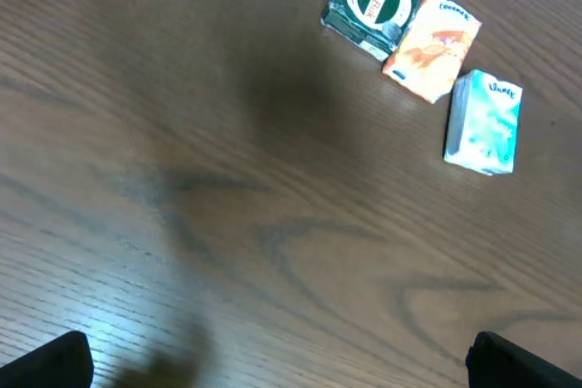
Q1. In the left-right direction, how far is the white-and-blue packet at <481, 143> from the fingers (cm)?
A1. 16.2 cm right

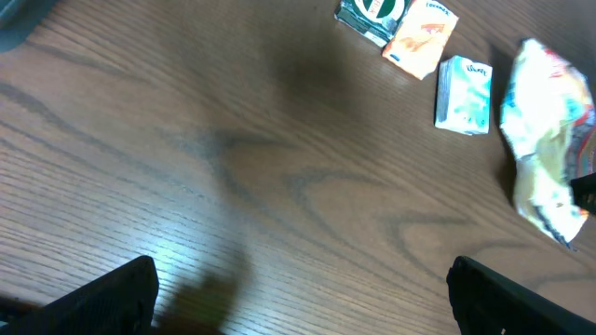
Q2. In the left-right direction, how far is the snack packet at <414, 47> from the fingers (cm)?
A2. 11.5 cm right

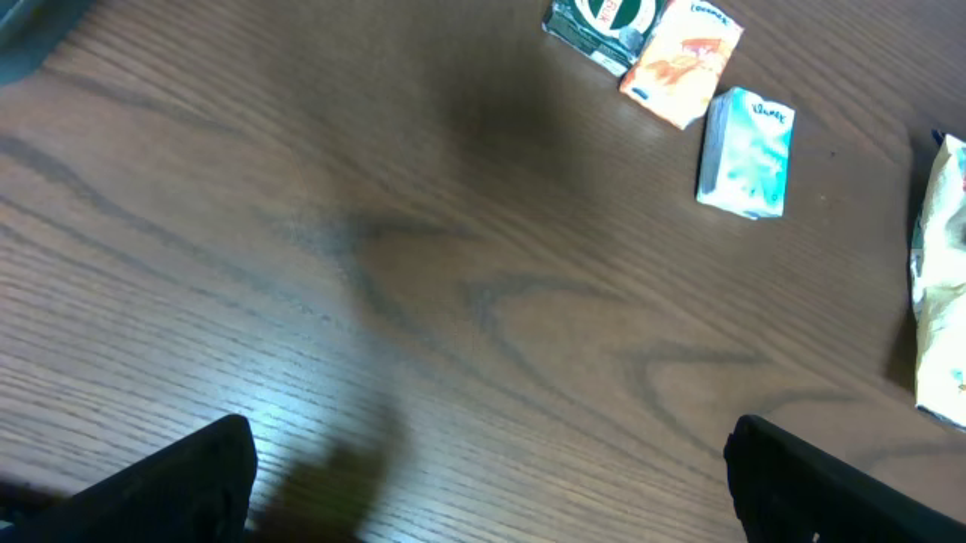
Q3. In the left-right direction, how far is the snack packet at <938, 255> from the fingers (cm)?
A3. 34.4 cm right

